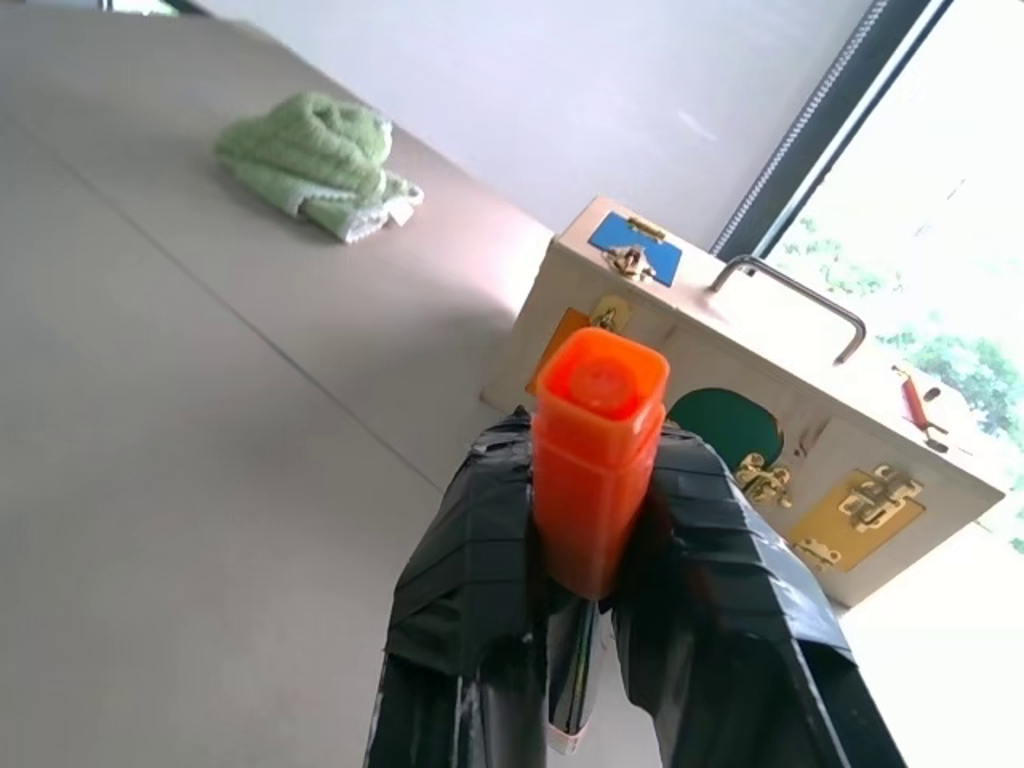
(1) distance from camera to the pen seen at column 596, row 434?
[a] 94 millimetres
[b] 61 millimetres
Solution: b
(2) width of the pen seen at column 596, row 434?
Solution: 13 millimetres
